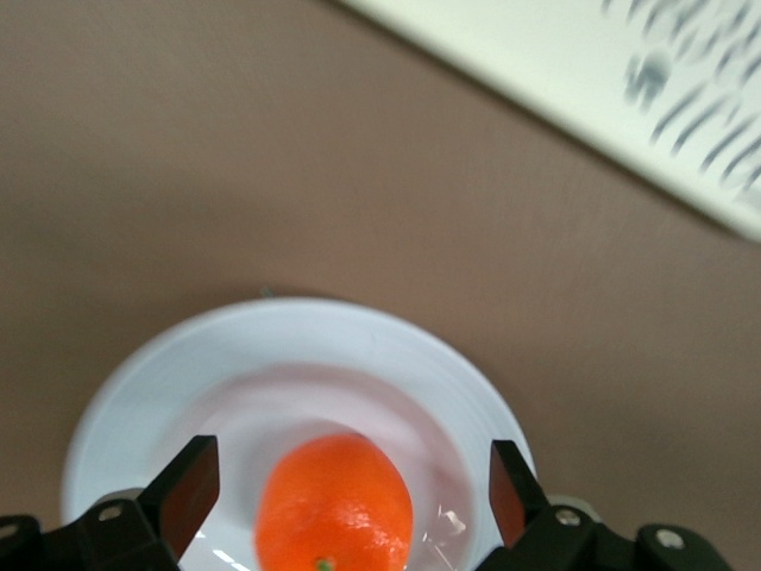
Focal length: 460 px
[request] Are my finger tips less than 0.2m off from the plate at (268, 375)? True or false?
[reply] true
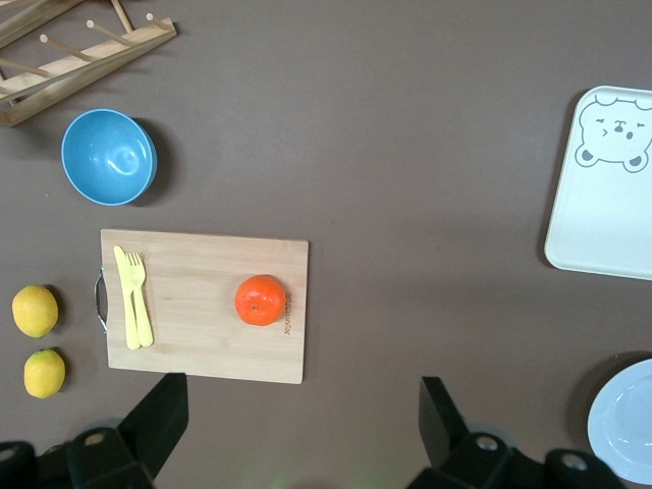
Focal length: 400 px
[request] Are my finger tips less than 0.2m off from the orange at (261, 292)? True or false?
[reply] false
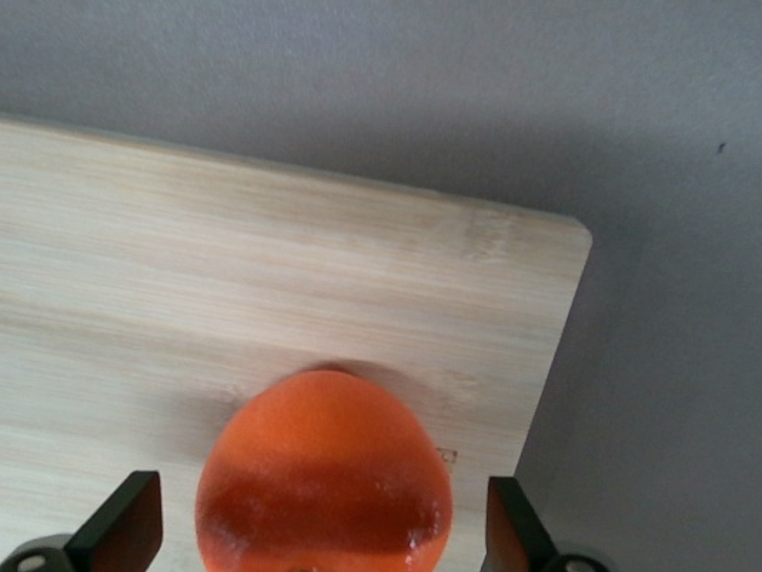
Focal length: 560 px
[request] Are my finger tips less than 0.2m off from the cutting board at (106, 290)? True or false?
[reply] true
